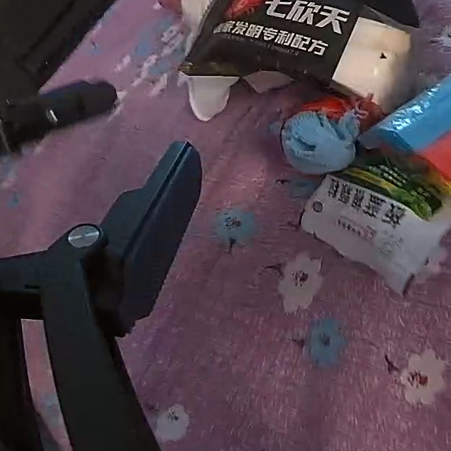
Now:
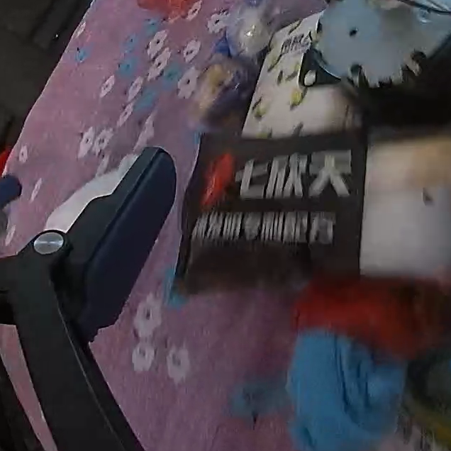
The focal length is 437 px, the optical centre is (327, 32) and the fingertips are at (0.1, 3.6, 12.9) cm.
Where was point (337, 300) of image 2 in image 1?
[313, 103]
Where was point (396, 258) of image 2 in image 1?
[356, 83]
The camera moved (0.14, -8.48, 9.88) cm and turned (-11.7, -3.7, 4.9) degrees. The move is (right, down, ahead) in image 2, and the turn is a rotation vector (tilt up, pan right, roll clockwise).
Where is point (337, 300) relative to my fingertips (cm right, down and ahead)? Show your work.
Match in image 1: (313, 103)
Lens distortion: too large to triangulate
Depth ≈ 11.0 cm
Right of the camera ≈ 0.3 cm
Down from the camera ≈ 7.8 cm
From the fingertips = (right, down, depth) - fingertips = (0.3, 7.8, 11.0) - (0.1, 3.6, 12.9) = (0.2, 4.2, -1.9) cm
Between the fingers? no
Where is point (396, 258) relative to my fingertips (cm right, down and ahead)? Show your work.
Match in image 1: (356, 83)
Lens distortion: too large to triangulate
Depth ≈ 11.1 cm
Right of the camera ≈ 1.9 cm
Down from the camera ≈ 6.4 cm
From the fingertips = (right, down, depth) - fingertips = (1.9, 6.4, 11.1) - (0.1, 3.6, 12.9) = (1.8, 2.8, -1.8) cm
Between the fingers? no
